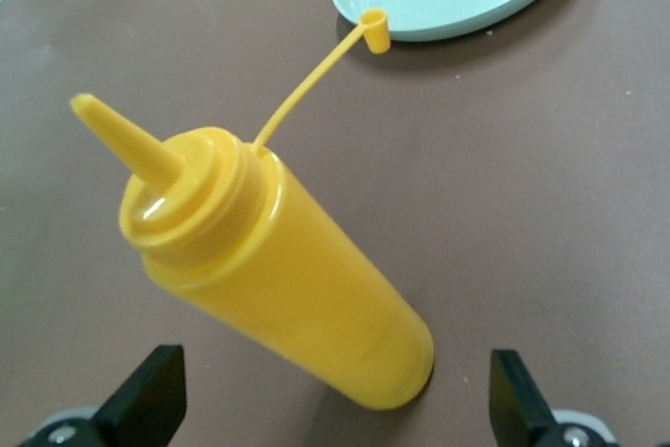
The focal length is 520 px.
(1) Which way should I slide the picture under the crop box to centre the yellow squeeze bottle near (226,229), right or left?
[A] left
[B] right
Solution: B
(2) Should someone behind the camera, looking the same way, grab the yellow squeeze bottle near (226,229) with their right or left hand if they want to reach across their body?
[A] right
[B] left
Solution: A
